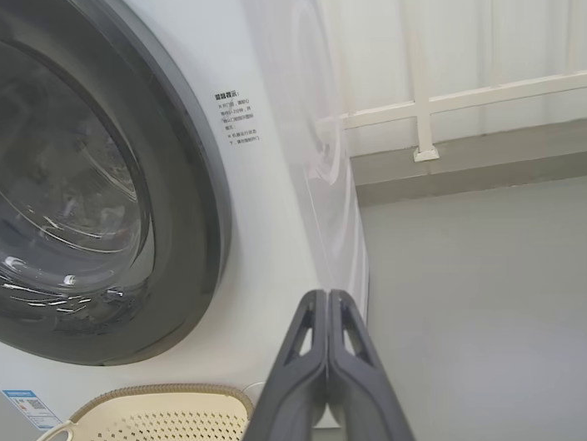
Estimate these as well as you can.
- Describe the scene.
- A front-loading washing machine with a dark round door stands on the left, with a cream perforated basket below it. To the right are a plain grey floor, a low ledge and a white railing. A grey gripper reaches in from the bottom edge.
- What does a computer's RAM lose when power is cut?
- Its stored data
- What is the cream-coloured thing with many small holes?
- A plastic basket
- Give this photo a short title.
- Gripper beside a washing machine
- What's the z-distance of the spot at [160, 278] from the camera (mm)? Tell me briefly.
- Looks like 429 mm.
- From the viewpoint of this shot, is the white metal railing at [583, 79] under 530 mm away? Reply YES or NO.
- NO.
